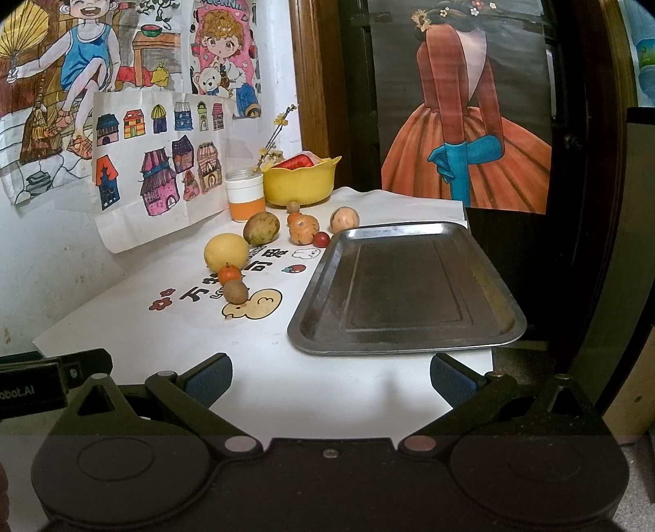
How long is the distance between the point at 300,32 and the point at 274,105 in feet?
0.78

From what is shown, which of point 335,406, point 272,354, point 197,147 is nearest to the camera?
point 335,406

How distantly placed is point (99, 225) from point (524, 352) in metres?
1.37

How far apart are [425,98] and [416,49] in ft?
0.58

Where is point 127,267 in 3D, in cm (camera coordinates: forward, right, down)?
(41.3, -32.3, -2.4)

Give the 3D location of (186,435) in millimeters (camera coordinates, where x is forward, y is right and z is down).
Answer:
(55, -31, 33)

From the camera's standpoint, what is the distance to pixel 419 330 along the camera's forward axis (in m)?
0.26

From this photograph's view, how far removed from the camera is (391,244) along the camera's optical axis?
442mm

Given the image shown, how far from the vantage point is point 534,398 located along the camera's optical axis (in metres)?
0.07

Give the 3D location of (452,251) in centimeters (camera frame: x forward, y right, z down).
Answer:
(39.4, 16.7, -4.2)

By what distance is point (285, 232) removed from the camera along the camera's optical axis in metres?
0.55

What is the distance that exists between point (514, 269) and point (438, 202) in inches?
21.60

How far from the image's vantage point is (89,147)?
0.31 m

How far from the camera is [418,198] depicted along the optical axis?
27.78 inches

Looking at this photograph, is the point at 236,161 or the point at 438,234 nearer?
the point at 438,234

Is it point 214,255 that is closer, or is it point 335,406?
point 335,406

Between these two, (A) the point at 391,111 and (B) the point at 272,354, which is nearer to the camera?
(B) the point at 272,354

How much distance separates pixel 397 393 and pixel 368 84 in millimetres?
967

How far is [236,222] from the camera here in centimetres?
63.9

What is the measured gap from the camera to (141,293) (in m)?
0.36

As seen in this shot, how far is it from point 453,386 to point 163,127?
0.55m

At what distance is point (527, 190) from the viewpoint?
84.4 centimetres

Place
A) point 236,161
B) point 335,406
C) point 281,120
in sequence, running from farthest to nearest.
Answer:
point 236,161 → point 281,120 → point 335,406
